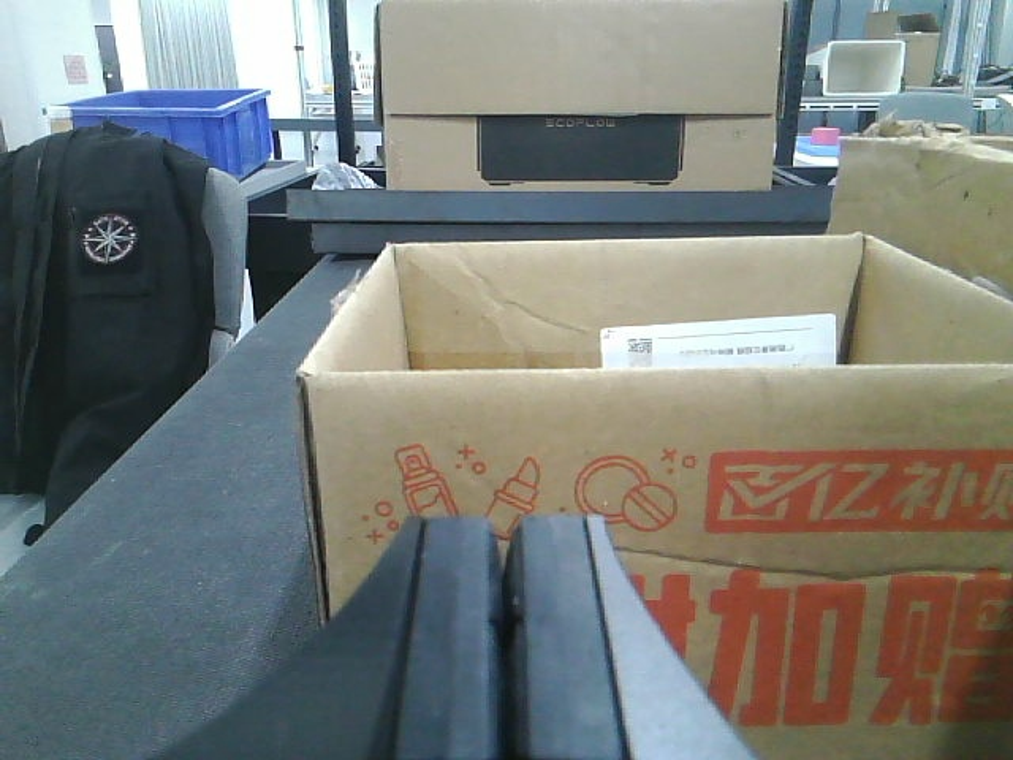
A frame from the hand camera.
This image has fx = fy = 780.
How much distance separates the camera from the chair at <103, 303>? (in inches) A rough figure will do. 43 in
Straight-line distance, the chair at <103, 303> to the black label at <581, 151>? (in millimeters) 677 mm
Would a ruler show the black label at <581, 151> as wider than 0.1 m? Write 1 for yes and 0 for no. 0
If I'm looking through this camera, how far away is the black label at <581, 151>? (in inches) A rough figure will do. 37 in
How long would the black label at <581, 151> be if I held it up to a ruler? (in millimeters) 242 mm
